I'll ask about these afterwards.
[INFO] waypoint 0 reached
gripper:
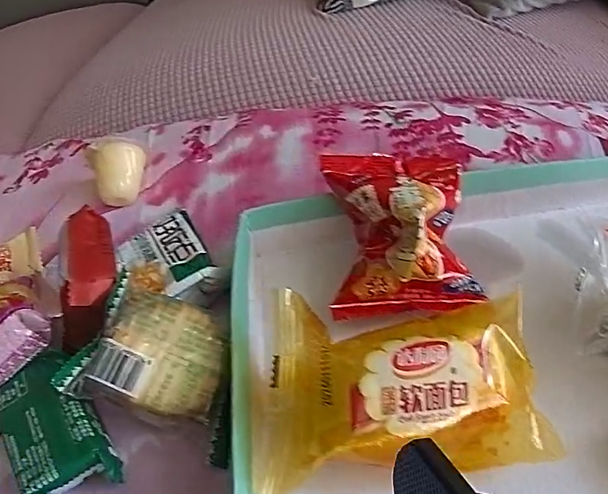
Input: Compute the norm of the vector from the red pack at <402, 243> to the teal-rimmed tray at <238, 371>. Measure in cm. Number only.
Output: 8.9
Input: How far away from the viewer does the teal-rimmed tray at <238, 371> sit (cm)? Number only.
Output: 18.2
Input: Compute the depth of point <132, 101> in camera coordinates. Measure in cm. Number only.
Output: 44.8
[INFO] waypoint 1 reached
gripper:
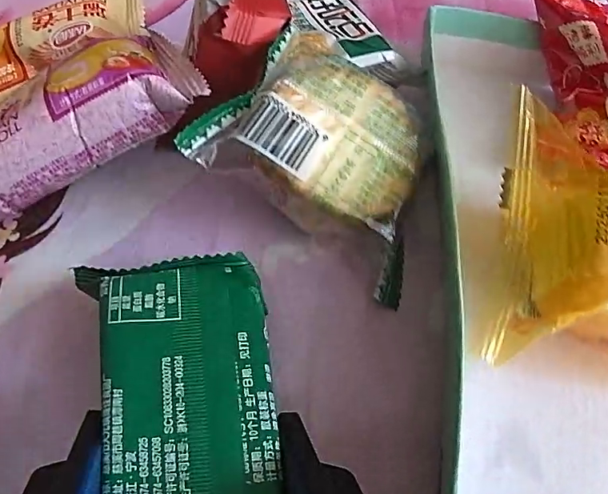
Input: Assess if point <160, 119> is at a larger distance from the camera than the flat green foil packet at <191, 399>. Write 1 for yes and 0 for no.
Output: 1
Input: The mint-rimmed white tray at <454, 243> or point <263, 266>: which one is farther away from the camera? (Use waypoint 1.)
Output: point <263, 266>
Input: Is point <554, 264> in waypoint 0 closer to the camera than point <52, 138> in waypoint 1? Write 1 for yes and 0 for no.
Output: 0
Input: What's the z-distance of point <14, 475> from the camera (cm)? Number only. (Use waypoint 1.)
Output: 11.6
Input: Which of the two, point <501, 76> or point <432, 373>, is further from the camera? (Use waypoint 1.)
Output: point <501, 76>
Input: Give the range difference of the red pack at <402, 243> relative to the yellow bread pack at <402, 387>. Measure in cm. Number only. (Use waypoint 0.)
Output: 6.1
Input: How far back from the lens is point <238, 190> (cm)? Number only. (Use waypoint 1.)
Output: 16.9
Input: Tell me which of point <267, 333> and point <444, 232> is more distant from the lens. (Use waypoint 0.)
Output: point <444, 232>
